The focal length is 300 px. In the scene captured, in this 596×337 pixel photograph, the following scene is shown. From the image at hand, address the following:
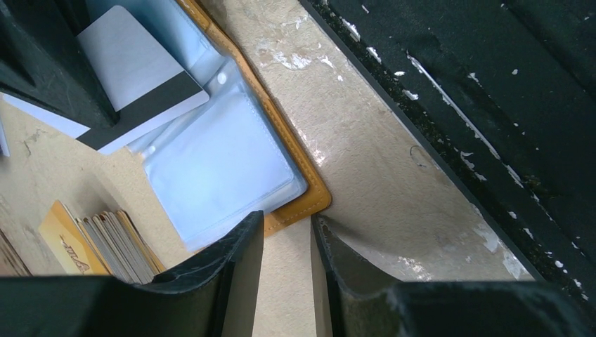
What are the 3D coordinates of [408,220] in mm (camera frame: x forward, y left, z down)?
(131, -46, 21)

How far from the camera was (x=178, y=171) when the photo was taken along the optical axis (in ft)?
0.569

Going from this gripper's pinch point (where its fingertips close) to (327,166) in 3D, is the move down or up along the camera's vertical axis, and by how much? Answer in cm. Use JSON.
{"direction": "up", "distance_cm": 2.7}

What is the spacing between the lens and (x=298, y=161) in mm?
144

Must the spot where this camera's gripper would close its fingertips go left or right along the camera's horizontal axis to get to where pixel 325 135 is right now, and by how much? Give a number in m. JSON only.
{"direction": "right", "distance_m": 0.018}

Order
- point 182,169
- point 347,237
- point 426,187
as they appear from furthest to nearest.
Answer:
point 182,169
point 347,237
point 426,187

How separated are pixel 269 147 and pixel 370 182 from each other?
50 mm

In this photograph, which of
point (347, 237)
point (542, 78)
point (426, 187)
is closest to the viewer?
point (542, 78)

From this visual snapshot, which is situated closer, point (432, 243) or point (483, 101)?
point (483, 101)

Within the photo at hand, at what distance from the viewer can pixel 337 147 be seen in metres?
0.136

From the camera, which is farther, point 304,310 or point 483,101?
point 304,310

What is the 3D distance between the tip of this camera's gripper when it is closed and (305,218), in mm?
11

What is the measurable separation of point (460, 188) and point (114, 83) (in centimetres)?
16.4

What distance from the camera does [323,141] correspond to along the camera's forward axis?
138 mm

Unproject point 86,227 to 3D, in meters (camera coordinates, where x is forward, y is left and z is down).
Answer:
(0.203, 0.147, 0.038)

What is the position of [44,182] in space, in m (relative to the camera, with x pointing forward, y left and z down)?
(0.267, 0.231, 0.011)

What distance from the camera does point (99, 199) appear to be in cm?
23.5

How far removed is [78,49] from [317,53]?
0.104 metres

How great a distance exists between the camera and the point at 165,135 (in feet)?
0.566

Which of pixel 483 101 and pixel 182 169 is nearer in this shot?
pixel 483 101

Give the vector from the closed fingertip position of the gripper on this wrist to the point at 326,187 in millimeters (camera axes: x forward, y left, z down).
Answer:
(-4, -19, -17)

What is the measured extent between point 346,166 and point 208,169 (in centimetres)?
7.5

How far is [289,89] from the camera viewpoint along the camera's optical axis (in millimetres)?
138

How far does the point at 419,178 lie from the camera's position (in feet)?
0.409

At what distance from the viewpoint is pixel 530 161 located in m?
0.103

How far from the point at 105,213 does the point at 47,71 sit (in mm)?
121
